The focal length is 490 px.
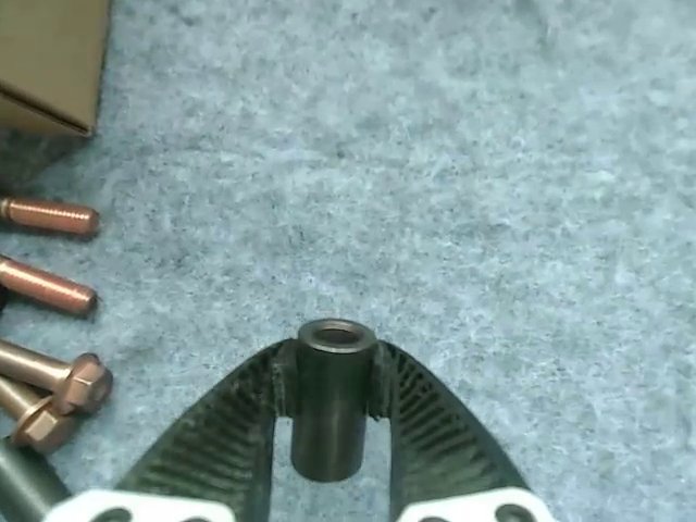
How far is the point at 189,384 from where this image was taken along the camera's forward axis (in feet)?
0.54

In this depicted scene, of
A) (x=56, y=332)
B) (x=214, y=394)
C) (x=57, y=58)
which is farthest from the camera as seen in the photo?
(x=56, y=332)

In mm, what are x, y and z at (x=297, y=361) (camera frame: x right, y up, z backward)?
(-15, -23, -115)

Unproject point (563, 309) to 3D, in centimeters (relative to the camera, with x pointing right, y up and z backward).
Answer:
(6.3, -1.5, -15.3)

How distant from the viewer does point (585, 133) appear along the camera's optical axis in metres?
0.15

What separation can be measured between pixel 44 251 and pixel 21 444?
6.4cm

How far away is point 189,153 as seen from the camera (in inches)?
6.62

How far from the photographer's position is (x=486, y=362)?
0.508 ft

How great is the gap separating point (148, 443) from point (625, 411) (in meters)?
0.15

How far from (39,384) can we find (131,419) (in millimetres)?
30

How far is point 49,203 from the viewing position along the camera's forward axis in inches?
6.54

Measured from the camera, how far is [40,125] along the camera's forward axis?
160mm

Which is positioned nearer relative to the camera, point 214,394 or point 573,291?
point 214,394

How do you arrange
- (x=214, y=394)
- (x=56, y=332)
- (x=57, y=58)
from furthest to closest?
(x=56, y=332), (x=57, y=58), (x=214, y=394)

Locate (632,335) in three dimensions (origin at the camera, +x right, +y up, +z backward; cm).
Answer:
(8.4, -2.3, -15.1)

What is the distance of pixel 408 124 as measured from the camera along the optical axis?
161 millimetres

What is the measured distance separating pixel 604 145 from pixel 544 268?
0.04 m

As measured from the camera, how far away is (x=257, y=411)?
0.10 m

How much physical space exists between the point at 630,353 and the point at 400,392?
3.40 inches

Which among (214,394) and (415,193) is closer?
(214,394)

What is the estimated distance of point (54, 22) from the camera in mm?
144

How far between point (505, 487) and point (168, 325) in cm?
12.5

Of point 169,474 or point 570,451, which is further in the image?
point 570,451
